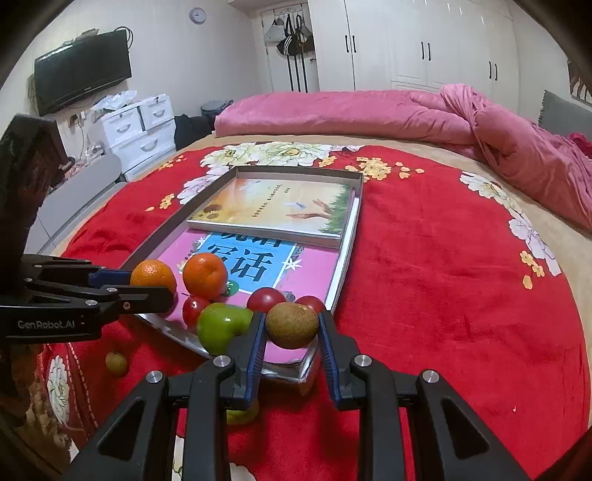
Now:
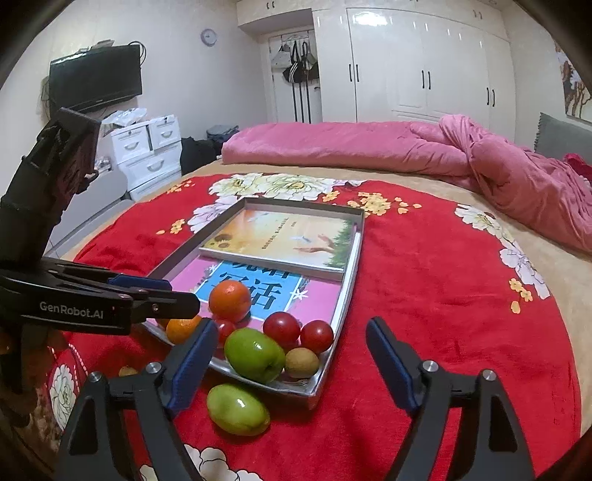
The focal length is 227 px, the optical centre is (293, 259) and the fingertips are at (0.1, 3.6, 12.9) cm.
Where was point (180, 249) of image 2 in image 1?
[166, 223]
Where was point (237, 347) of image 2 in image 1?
[210, 329]
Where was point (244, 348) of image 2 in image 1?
[217, 330]
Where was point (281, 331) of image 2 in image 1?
[267, 308]
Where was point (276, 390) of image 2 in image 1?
[262, 376]
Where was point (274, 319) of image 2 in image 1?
[260, 295]
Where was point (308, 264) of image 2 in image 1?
[302, 231]
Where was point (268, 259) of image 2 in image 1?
[259, 227]
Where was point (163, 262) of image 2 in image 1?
[147, 240]
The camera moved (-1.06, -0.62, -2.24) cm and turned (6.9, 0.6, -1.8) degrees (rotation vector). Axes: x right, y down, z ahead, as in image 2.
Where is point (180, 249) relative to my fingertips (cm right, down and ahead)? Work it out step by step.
Match in image 1: (166, 223)
Lens distortion: too large to triangulate
Depth by eye ≈ 28.6 cm
Right of the camera ≈ -15.6 cm
Down from the camera ≈ -1.4 cm
Offset = (right, down, depth) - fingertips = (-15.6, -1.4, 28.6) - (0.1, 3.6, 12.9) = (-15.7, -5.0, 15.7) cm
Between the fingers? no
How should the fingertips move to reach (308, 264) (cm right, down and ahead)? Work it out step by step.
Match in image 1: (302, 231)
Lens distortion: small
Without the rotation = (302, 231) rotated by (-6.9, -0.6, 1.8) degrees = (300, 259)
Parallax in x = 300 - 308 = -8 px, too small to triangulate
Depth by eye ≈ 26.8 cm
Right of the camera = (x - centre x) · depth / focal length = (308 - 293) · 26.8 / 227 = 1.8 cm
Down from the camera = (y - centre y) · depth / focal length = (264 - 259) · 26.8 / 227 = 0.6 cm
Offset = (right, down, depth) - fingertips = (1.8, 0.6, 26.8) - (0.1, 3.6, 12.9) = (1.7, -3.0, 13.9) cm
Between the fingers? no
